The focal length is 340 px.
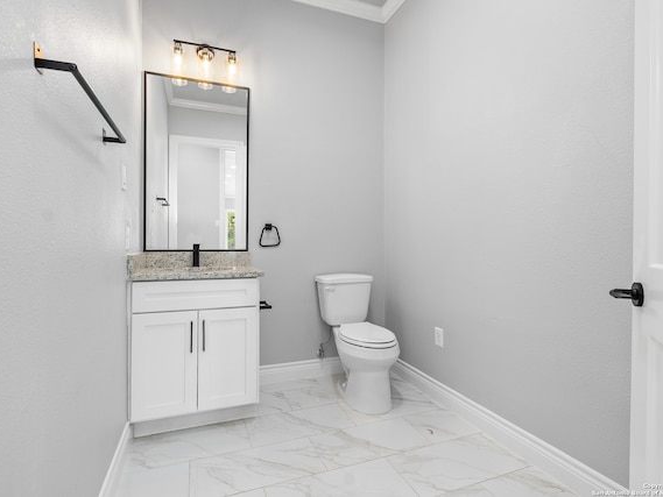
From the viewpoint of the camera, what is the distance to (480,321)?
1891 millimetres

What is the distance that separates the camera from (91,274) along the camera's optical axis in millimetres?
1083

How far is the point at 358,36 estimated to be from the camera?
8.78ft

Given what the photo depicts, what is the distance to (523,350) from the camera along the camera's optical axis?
5.43 feet

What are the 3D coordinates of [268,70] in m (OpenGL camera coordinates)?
(-0.45, 1.26, -2.42)

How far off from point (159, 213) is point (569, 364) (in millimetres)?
2313

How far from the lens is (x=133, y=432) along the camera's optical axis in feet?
5.71

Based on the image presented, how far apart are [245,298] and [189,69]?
1573mm

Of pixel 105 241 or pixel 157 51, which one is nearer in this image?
pixel 105 241

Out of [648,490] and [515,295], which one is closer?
[648,490]

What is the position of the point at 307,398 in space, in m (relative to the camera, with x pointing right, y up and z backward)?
(-0.16, -0.98, -2.24)

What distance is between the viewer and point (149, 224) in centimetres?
213

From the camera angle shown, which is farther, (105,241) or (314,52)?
(314,52)

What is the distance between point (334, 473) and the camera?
152 centimetres

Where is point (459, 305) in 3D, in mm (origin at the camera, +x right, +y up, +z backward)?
(741, -332, -2031)

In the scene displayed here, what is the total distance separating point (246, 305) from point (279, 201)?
33.7 inches

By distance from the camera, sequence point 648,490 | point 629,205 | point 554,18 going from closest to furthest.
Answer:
point 648,490 < point 629,205 < point 554,18

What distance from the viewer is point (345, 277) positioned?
244 cm

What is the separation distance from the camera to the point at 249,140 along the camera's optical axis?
93.7 inches

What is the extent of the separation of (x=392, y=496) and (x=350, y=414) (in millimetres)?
658

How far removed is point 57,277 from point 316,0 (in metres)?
2.60

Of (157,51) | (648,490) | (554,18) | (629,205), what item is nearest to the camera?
(648,490)

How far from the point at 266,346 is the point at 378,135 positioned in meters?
1.83
